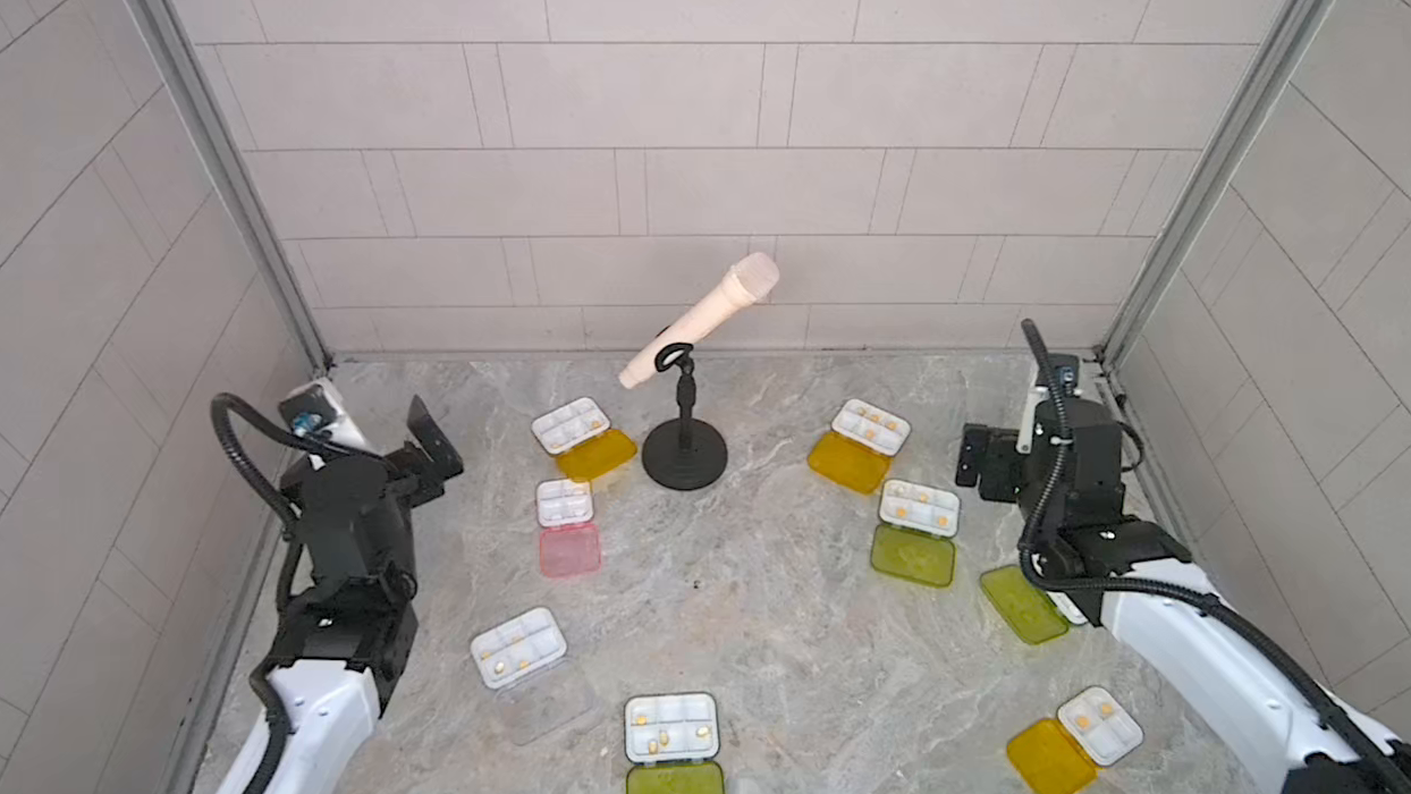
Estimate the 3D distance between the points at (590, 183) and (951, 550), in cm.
63.7
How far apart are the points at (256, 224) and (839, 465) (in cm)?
81.0
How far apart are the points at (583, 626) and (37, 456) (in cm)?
54.0
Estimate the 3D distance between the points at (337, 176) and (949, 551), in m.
0.882
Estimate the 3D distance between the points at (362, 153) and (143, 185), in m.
0.238
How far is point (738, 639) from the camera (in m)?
0.946
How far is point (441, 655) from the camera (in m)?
0.925
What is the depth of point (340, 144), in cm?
101.3
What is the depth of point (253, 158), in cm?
101.0
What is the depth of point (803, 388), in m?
1.192
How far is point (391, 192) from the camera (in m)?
1.059
